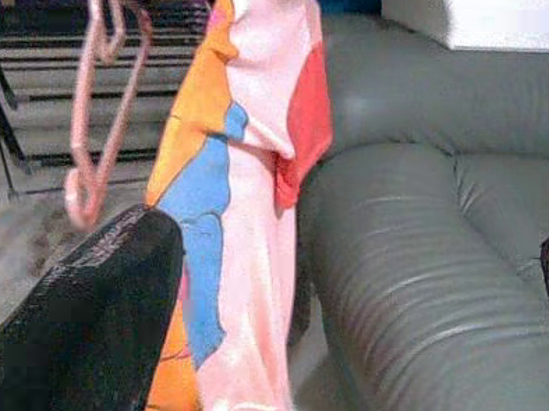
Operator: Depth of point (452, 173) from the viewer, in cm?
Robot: 83.3 centimeters
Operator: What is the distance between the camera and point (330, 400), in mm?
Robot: 928 millimeters
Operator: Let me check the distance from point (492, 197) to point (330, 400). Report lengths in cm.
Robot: 42.2 centimeters
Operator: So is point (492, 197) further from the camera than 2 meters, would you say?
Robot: nope
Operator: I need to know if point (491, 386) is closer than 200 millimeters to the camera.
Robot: nope
